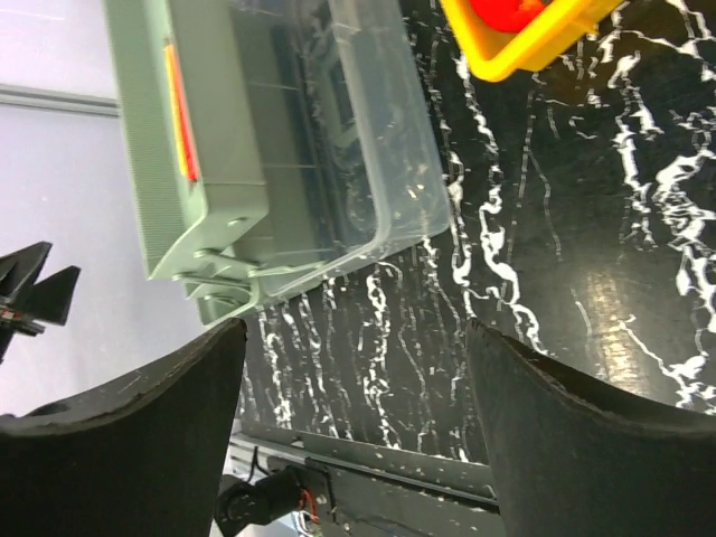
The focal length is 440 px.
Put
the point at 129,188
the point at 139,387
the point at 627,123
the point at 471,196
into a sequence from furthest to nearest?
the point at 129,188, the point at 471,196, the point at 627,123, the point at 139,387

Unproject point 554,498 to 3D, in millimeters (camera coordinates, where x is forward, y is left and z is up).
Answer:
(82, -36, -43)

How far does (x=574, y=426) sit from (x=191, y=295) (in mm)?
493

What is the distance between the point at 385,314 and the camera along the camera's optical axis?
0.497m

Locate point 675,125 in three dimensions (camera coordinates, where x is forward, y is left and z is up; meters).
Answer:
(0.265, -0.192, 0.090)

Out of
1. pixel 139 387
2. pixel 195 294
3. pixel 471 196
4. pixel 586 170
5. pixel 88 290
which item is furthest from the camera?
pixel 88 290

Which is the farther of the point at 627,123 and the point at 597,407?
the point at 627,123

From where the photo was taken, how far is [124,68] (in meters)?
0.422

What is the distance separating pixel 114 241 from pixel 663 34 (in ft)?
3.030

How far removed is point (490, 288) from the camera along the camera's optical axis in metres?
0.382

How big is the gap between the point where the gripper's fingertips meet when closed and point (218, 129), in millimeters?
197

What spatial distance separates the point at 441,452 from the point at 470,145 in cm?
30.4

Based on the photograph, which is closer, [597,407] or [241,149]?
[597,407]

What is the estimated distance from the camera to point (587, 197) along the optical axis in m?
0.310

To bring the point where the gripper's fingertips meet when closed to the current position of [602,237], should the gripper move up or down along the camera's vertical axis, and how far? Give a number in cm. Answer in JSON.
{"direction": "up", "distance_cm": 4.4}

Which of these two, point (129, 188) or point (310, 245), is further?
point (129, 188)

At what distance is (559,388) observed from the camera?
0.284 ft

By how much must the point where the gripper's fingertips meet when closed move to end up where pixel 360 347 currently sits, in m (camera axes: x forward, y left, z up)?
(0.391, 0.000, -0.071)

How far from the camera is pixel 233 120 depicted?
291 mm

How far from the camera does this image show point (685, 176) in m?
0.264

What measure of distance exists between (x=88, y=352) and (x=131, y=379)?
2.866ft

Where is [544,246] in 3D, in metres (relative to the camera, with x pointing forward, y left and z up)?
(0.340, -0.141, 0.021)

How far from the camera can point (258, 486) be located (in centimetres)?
65.4

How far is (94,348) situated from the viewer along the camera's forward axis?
82.7 cm

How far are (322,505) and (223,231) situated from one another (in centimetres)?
50.3

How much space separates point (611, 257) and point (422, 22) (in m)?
0.278

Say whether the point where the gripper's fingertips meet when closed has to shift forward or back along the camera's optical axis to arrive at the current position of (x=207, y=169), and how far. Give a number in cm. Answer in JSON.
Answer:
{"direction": "forward", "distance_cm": 12.2}
